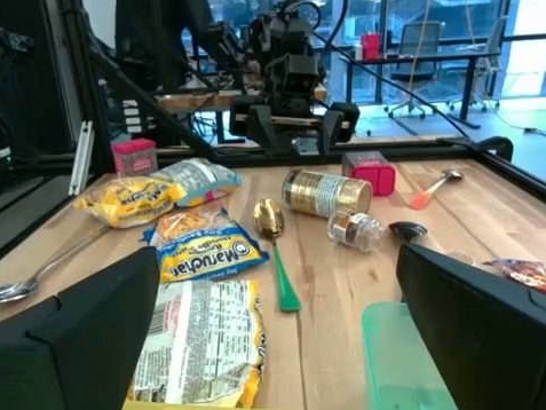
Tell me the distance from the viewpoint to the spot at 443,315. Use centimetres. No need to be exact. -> 9
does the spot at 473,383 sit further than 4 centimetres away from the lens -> Yep
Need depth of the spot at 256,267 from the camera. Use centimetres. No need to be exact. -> 42
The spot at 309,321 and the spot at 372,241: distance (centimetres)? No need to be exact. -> 13
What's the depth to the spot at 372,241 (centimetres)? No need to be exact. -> 42
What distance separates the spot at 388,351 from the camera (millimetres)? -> 301
